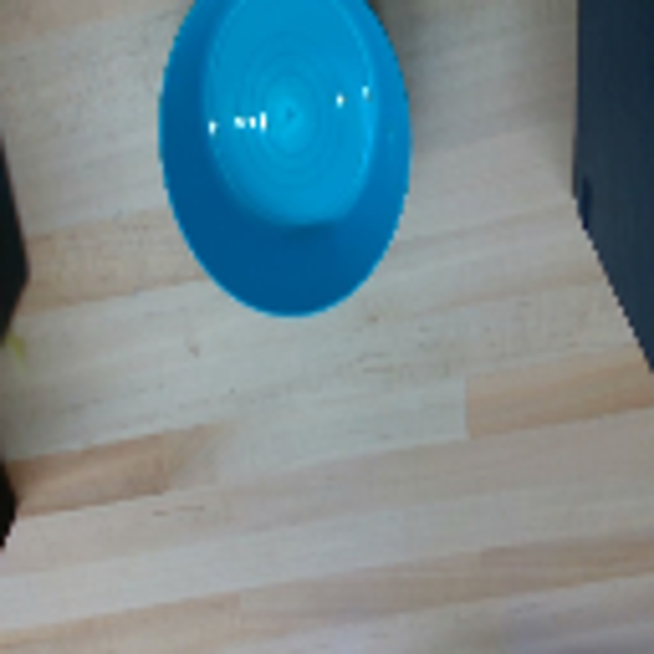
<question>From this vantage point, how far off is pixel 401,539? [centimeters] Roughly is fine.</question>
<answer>43</answer>
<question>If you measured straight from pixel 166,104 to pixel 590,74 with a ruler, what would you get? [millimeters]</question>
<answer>199</answer>
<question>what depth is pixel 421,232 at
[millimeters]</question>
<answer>348</answer>
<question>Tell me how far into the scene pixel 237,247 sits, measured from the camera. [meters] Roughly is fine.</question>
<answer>0.33</answer>
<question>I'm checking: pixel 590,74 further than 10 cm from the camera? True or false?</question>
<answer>true</answer>
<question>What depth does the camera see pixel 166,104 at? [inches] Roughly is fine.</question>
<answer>12</answer>
